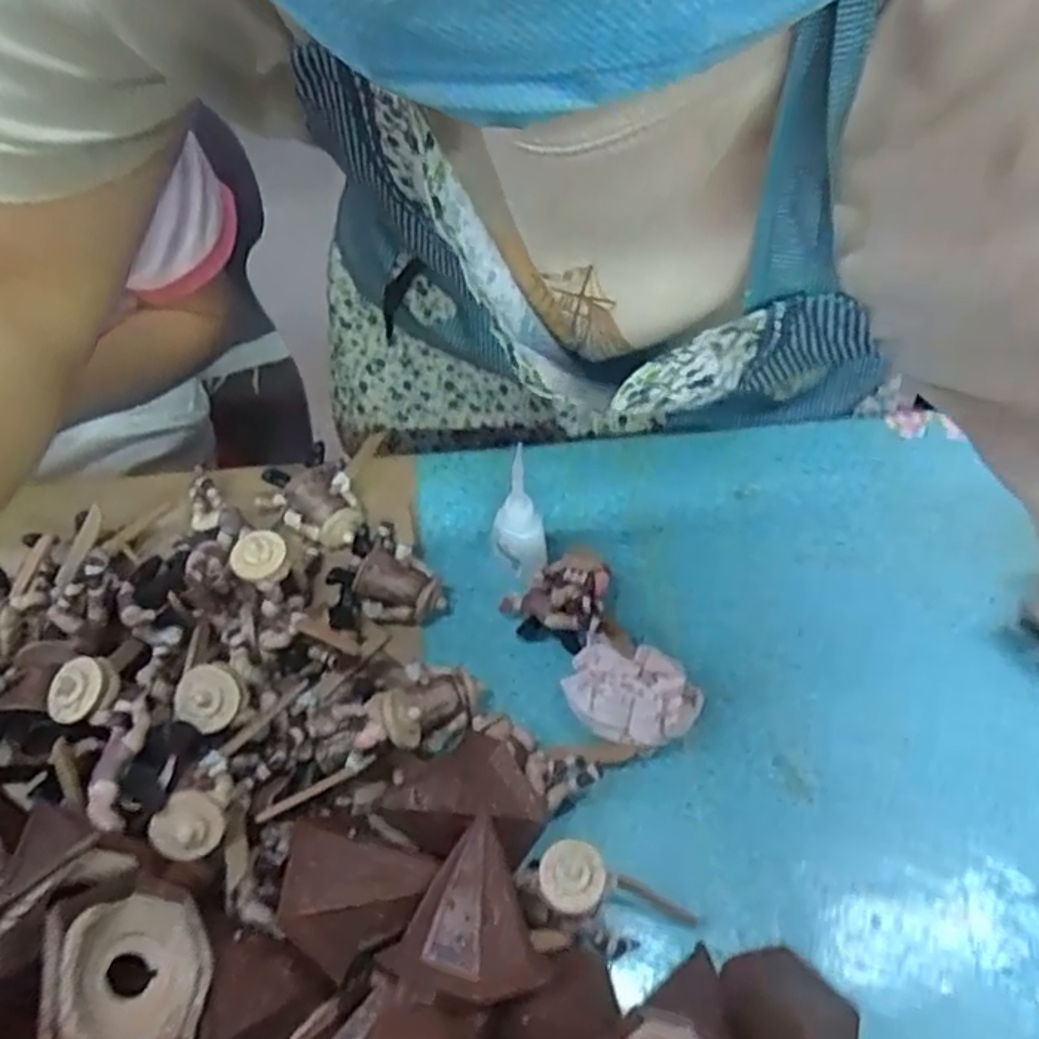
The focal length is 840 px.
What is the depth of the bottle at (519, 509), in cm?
44.0
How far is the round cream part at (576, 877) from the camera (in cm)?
34.1
